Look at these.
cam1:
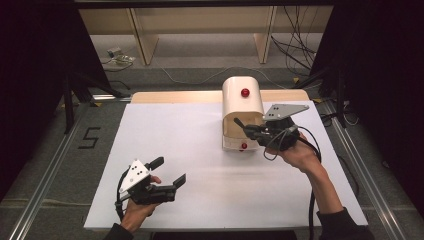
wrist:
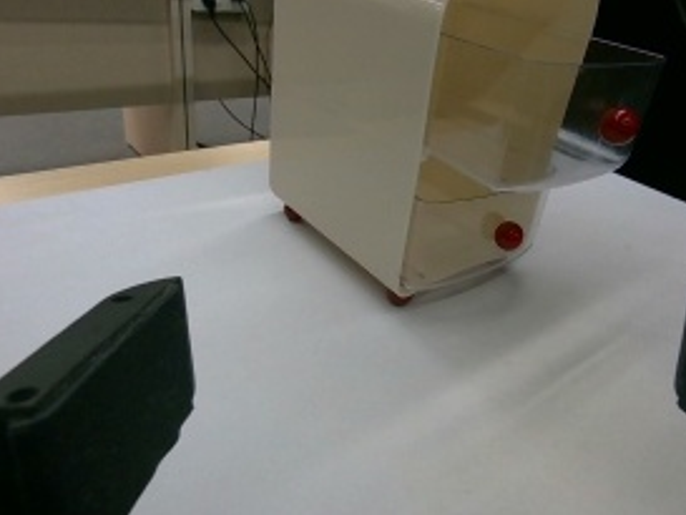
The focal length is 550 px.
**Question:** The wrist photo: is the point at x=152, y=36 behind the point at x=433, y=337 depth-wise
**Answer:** yes

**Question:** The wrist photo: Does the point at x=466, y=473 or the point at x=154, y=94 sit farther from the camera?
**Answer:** the point at x=154, y=94

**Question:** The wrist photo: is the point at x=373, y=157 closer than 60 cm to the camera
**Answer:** yes

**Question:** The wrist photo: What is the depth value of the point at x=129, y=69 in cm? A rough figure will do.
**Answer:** 152 cm

